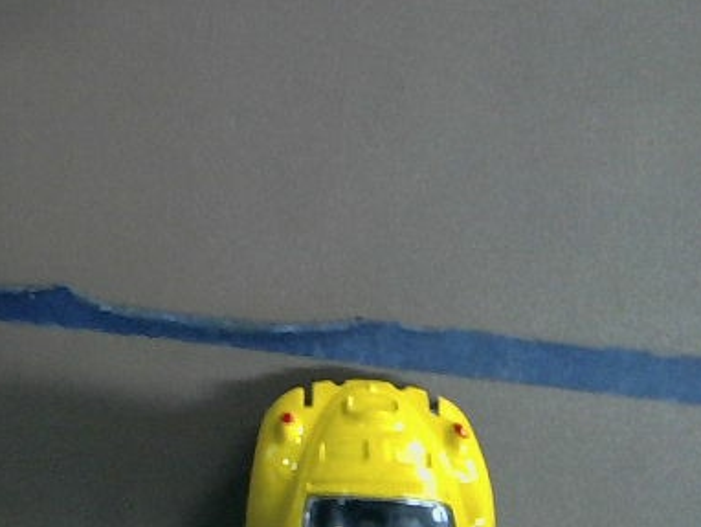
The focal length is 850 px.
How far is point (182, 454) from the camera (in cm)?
18.2
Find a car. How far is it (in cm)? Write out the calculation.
Position in the image: (369, 504)
Edge pixels: (246, 519), (494, 519)
Size in the image = 494 - 246 = 248 px
Actual size ≈ 4.5 cm
Depth = focal length * actual size / size in the image = 850 * 4.5 / 248 = 15.4 cm
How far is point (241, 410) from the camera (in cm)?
18.2
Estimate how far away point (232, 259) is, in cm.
18.2
